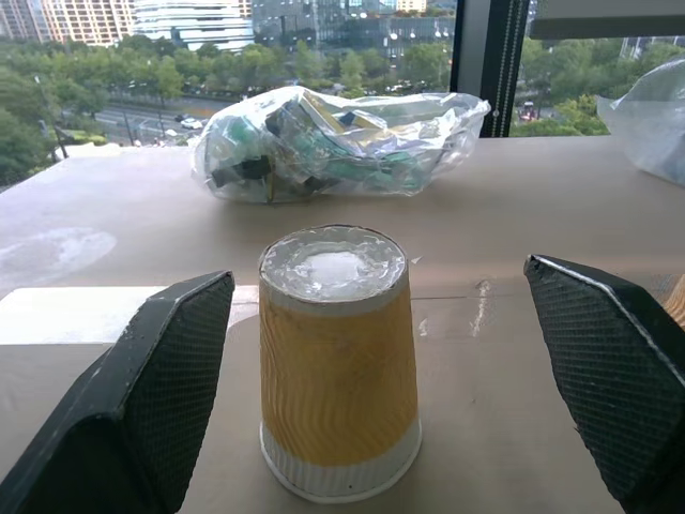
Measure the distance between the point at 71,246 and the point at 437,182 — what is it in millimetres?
366

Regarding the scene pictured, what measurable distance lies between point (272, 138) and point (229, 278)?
0.991ft

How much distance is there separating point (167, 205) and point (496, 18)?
665 millimetres

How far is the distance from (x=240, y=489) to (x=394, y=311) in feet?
0.301

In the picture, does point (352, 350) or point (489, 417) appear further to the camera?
point (489, 417)

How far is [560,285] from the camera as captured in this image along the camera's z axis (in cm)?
8.8

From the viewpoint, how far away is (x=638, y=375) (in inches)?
2.54

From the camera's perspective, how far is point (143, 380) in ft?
0.200

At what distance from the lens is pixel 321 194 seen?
405 mm

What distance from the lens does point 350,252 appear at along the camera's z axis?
15.8cm

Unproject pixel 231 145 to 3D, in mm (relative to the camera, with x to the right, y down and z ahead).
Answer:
(-99, -101, 377)

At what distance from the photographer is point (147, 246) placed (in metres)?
0.353

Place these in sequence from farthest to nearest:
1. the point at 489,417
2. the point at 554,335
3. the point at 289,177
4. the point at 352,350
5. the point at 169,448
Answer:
the point at 289,177
the point at 489,417
the point at 352,350
the point at 554,335
the point at 169,448

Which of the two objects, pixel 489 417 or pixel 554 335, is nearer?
pixel 554 335

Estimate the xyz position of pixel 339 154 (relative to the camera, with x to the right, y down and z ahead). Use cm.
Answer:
(-0.3, -9.4, 38.5)

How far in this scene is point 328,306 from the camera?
5.19 inches

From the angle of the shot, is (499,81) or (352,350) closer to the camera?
(352,350)

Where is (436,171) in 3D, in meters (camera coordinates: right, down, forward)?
(0.089, -0.082, 0.402)

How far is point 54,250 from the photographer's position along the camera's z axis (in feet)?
1.149

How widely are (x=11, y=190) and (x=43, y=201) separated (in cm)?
7.7

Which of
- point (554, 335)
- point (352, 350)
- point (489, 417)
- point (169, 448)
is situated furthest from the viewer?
point (489, 417)

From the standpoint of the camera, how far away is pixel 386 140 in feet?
1.317

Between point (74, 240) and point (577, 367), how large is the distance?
40.2cm
